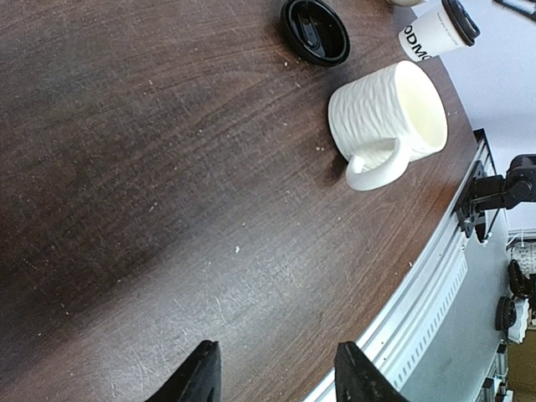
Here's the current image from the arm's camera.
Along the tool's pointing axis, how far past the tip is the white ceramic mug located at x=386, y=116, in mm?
Roughly 164 mm.
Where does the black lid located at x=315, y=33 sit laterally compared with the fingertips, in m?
0.040 m right.
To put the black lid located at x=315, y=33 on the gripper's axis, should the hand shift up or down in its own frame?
Up.
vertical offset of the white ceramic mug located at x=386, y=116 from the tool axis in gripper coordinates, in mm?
69 mm up.
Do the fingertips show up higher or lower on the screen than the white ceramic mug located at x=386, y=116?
Lower.
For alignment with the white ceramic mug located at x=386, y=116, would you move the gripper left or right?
Right.
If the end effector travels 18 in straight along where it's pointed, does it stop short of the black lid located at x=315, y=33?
No.
